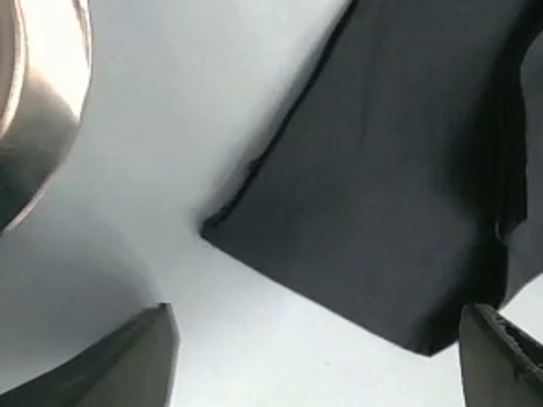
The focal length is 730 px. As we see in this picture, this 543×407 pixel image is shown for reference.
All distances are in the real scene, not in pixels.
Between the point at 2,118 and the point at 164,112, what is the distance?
0.110 ft

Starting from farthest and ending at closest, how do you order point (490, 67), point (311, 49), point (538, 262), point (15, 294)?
point (538, 262) > point (490, 67) > point (311, 49) > point (15, 294)

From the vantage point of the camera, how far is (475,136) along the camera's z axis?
0.193m

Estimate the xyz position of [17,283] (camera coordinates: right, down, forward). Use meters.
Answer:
(-0.045, 0.014, 0.132)

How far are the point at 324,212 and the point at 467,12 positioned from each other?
0.060 meters

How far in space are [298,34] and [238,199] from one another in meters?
0.036

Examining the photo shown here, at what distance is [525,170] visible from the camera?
0.627 ft

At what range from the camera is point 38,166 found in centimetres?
11.6

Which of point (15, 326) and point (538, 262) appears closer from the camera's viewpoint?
point (15, 326)

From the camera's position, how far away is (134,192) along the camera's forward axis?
0.459 ft

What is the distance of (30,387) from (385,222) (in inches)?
4.15

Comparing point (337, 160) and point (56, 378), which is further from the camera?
point (337, 160)

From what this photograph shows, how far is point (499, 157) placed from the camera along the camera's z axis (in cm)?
19.6

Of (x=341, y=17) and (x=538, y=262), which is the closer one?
(x=341, y=17)

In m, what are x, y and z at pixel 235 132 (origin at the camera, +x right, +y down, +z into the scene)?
(-0.007, -0.014, 0.148)

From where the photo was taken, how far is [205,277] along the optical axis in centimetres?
15.6

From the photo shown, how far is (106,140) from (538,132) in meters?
0.122

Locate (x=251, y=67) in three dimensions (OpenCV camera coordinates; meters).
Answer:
(-0.004, -0.027, 0.146)

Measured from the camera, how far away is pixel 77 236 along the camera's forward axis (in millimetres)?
136

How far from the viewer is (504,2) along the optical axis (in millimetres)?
182

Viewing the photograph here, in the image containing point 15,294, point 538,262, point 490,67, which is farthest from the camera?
point 538,262

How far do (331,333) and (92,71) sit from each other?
95 mm

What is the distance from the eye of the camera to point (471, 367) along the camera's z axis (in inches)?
5.30
